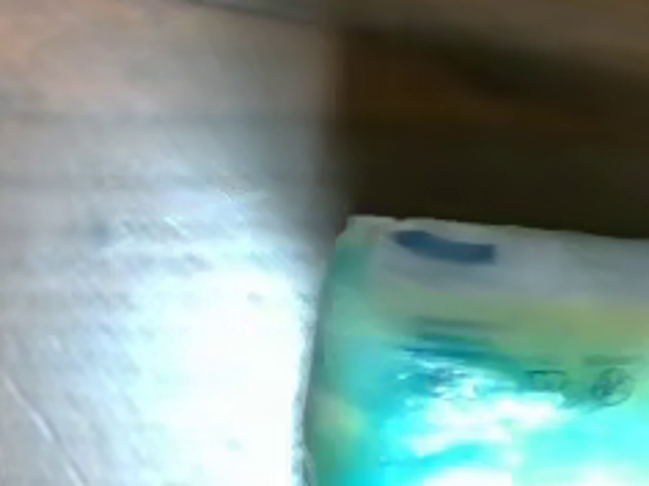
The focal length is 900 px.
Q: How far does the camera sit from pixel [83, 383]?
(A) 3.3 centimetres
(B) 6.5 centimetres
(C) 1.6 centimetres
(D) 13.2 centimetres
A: D
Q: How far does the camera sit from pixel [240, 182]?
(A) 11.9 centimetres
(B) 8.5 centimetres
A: A
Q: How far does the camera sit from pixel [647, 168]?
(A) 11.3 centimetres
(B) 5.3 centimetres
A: A
